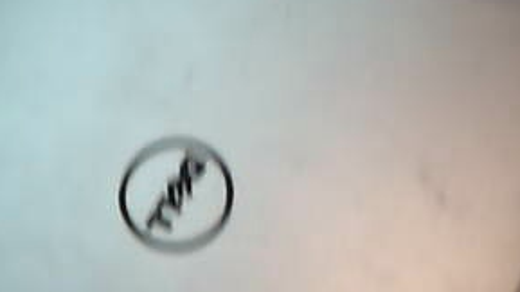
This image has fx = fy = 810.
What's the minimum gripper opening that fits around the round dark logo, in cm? 4.0 cm.
